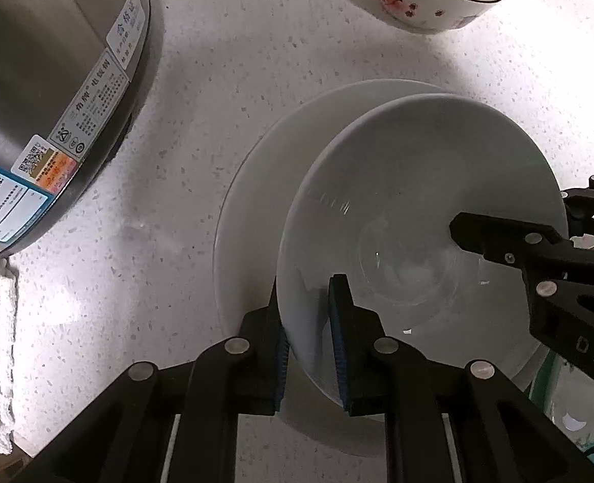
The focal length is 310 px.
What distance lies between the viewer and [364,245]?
0.143 m

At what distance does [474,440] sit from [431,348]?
0.304 feet

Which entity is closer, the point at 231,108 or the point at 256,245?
the point at 256,245

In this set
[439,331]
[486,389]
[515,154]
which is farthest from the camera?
[439,331]

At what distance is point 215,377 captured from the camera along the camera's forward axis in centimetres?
7.0

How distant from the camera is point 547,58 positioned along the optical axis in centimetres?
24.2

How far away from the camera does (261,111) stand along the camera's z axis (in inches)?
8.30

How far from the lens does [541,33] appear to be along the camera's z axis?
245mm

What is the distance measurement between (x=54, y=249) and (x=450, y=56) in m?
0.368

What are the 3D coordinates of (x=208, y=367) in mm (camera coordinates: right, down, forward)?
(-22, 32, 73)

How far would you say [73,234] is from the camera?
0.185m

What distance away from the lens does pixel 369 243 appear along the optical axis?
0.144 metres

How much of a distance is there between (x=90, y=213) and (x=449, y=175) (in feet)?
0.736

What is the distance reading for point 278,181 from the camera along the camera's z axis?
0.462ft

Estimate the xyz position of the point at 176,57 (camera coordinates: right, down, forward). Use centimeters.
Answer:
(-10.2, -14.7, 21.5)

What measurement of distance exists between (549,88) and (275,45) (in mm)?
302

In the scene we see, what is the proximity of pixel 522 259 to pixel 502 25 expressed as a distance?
322 millimetres

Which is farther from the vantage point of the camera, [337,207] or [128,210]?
[128,210]

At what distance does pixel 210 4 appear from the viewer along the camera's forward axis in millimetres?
222

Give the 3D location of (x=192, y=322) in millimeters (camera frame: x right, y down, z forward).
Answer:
(-65, 51, 187)

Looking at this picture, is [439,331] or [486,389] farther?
[439,331]

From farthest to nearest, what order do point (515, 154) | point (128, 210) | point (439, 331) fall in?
point (128, 210), point (439, 331), point (515, 154)

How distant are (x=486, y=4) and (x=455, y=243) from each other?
0.579 ft
